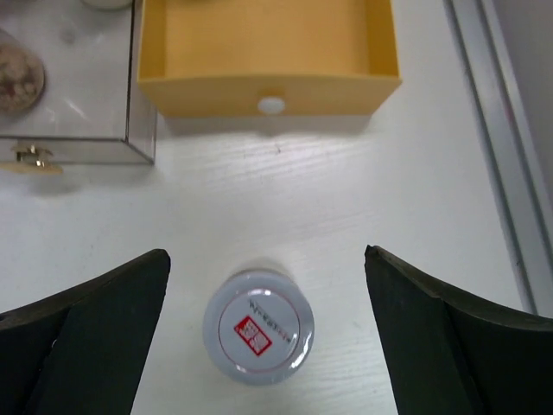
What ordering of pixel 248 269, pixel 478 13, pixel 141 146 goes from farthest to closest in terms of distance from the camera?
pixel 478 13 → pixel 248 269 → pixel 141 146

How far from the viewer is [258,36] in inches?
11.87

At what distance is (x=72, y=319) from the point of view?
0.262 ft

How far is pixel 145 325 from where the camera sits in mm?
123

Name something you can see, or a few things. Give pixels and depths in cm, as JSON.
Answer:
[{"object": "yellow tray", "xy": [267, 90], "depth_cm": 24.8}, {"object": "silver-lidded jar", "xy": [257, 328], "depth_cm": 18.3}]

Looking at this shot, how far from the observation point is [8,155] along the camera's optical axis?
27.0 cm

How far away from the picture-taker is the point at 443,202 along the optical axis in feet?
0.970

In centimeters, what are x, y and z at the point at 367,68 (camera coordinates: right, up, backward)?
(7.9, 12.4, -29.9)

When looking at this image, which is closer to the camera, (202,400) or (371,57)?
(202,400)

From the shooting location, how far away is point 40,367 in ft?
0.228

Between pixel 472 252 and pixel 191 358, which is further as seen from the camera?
pixel 472 252

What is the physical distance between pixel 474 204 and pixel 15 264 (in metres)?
0.387

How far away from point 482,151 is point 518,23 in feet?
0.436

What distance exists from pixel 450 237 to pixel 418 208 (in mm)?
37

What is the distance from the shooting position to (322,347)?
276mm

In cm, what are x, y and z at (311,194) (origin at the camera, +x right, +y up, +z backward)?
(2.8, 1.3, -28.9)

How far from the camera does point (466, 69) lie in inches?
12.32

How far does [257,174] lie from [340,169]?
7.1cm
